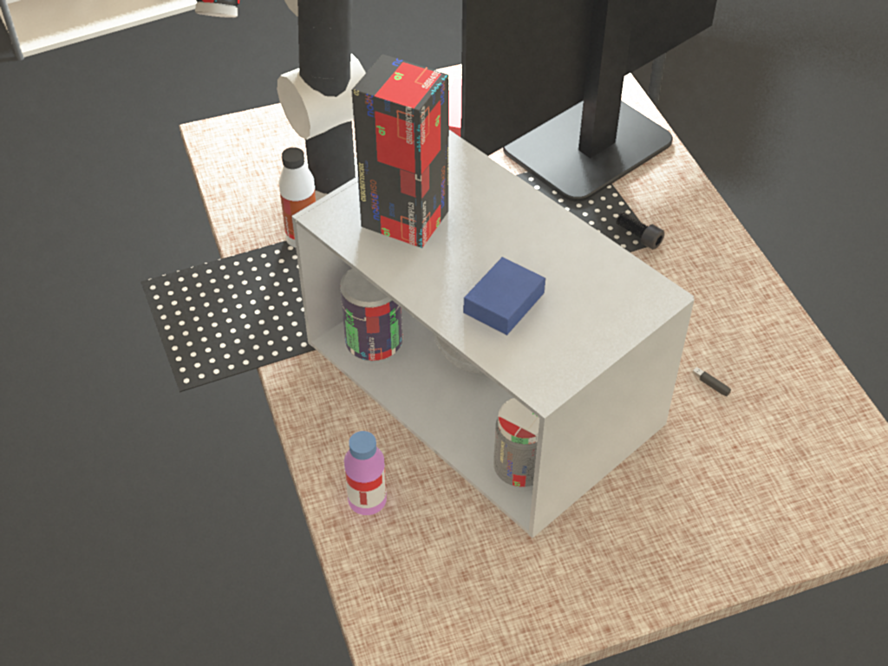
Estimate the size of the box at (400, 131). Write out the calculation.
Real size ≈ 20.7 cm
Endpoints: (400, 60), (400, 240)
Apparent size = 240 − 60 = 180 px
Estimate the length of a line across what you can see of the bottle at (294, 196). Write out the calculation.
Real size ≈ 4.5 cm
Endpoints: (280, 198), (314, 194)
Apparent size = √((314 − 280)² + (198 − 194)²) = 34 px
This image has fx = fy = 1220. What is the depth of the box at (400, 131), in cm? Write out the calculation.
Distance from the camera = focal length × real size / apparent size = 1220 × 20.7 / 180 = 140.3 cm
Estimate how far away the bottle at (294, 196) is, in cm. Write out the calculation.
Distance from the camera = focal length × real size / apparent size = 1220 × 4.5 / 34 = 161.5 cm
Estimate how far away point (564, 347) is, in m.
1.284
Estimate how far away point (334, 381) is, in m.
1.545
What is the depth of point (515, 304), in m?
1.289
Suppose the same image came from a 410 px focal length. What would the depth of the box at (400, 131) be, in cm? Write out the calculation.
Distance from the camera = focal length × real size / apparent size = 410 × 20.7 / 180 = 47.1 cm
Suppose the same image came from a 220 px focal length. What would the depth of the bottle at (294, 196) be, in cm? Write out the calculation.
Distance from the camera = focal length × real size / apparent size = 220 × 4.5 / 34 = 29.1 cm
